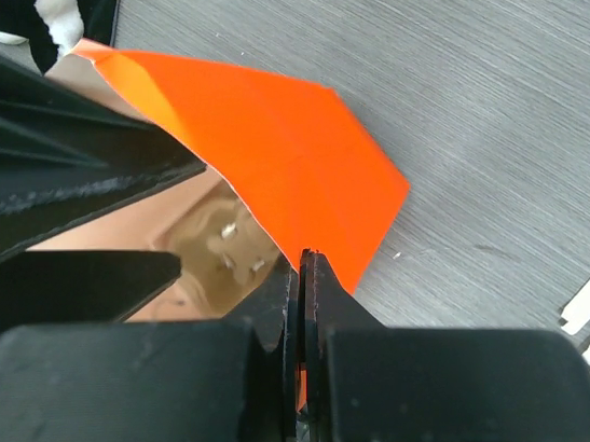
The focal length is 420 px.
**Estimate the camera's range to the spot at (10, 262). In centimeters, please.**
Somewhere near 16 cm.

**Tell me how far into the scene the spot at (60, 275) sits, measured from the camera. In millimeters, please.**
Depth: 166 mm.

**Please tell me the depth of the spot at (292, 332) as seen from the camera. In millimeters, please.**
Roughly 81 mm.

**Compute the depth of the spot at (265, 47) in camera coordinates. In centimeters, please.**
I'd say 42 cm.

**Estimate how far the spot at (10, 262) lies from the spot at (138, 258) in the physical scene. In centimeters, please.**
5 cm or so.

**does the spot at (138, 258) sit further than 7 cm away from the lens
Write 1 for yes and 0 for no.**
1

